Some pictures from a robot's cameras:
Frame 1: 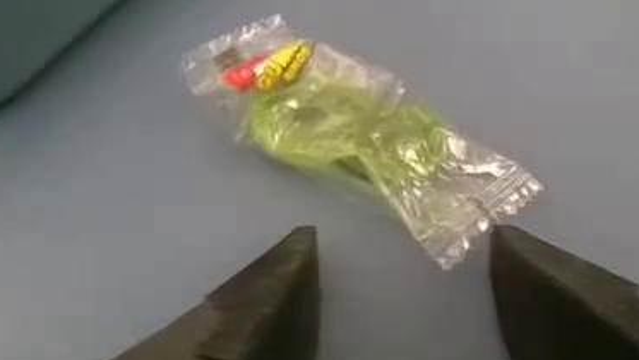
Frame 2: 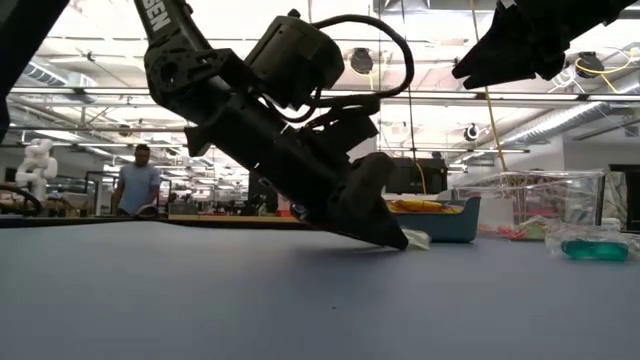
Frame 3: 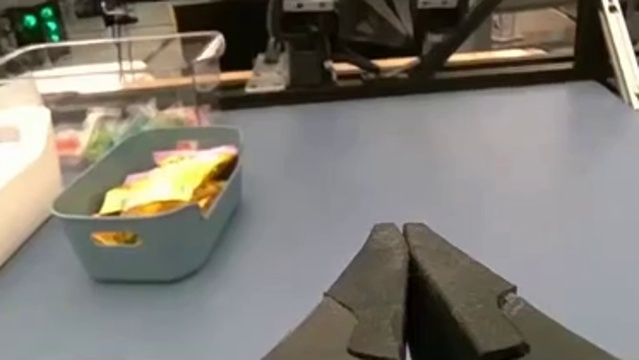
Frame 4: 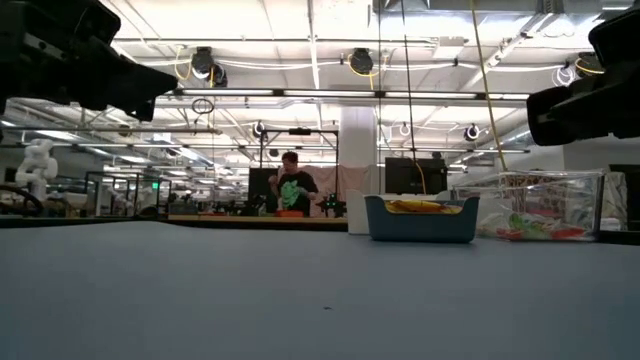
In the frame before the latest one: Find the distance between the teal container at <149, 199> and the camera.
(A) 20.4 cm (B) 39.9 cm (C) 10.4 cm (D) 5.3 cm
(B) 39.9 cm
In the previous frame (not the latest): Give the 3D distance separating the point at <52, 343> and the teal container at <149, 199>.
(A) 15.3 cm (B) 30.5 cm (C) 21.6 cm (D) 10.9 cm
(D) 10.9 cm
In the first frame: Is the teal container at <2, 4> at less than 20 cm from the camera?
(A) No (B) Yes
(B) Yes
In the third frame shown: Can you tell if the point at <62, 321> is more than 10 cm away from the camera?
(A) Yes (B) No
(A) Yes
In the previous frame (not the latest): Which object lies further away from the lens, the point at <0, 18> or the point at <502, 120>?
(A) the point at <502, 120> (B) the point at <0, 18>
(B) the point at <0, 18>
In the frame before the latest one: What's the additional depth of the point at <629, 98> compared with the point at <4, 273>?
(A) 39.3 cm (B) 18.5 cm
(B) 18.5 cm
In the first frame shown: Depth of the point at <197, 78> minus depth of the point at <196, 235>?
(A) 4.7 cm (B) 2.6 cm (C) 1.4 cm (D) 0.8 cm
(B) 2.6 cm
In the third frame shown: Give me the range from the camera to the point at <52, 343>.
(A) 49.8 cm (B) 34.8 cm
(B) 34.8 cm
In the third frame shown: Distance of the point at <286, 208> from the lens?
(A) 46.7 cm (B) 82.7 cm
(A) 46.7 cm
